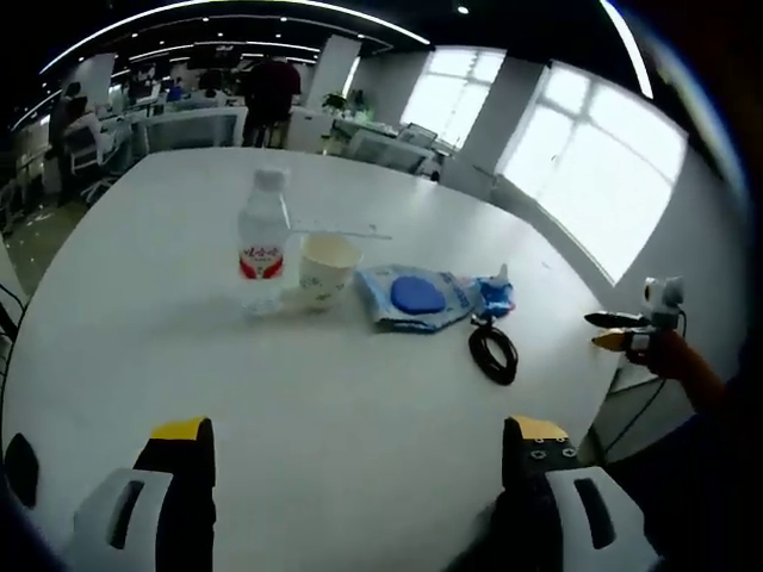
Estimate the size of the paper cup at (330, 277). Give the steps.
True size: about 9.4 cm
Endpoints: (330, 234), (330, 305)
Apparent size = 305 - 234 = 71 px
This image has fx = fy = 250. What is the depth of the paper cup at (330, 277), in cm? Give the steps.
Distance from the camera = focal length * true size / apparent size = 250 * 9.4 / 71 = 33.1 cm
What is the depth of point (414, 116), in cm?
345.1
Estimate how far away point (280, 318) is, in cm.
30.4
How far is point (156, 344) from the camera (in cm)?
22.0
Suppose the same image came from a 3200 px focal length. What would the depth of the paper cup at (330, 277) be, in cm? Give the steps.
Distance from the camera = focal length * true size / apparent size = 3200 * 9.4 / 71 = 423.7 cm
